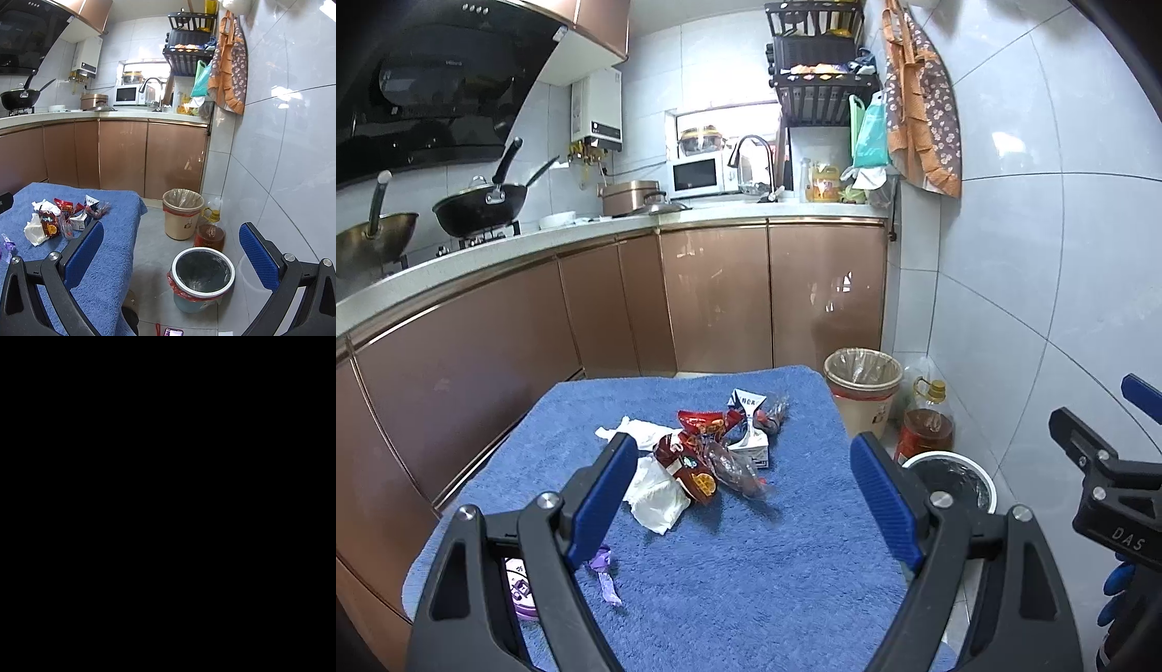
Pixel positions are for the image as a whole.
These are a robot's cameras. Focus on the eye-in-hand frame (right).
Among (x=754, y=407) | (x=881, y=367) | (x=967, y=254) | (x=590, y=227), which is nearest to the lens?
(x=754, y=407)

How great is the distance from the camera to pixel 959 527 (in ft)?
0.19

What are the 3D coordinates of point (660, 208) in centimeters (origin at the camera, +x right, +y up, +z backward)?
(-34.7, 56.8, -117.7)

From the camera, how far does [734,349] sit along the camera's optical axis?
4.534ft

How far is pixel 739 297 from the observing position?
128.0cm

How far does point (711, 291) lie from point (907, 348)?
31.62 inches

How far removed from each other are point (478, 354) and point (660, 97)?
1.80 m

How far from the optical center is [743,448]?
1.271ft

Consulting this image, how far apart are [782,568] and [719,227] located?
1.16m

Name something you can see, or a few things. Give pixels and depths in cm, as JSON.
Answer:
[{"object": "blue towel", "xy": [739, 569], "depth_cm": 26.2}, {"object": "small carton", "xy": [750, 445], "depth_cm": 39.1}]

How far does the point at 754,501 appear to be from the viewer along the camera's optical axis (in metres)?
0.35

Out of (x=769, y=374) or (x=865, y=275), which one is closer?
(x=769, y=374)

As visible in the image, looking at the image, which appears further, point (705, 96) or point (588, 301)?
point (705, 96)

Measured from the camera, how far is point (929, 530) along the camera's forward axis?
0.210 ft

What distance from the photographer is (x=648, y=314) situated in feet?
3.91

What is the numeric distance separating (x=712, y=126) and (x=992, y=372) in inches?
71.74

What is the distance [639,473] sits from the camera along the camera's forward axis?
1.080 ft

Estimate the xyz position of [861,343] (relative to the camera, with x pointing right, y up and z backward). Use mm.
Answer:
(484, 18, -1272)
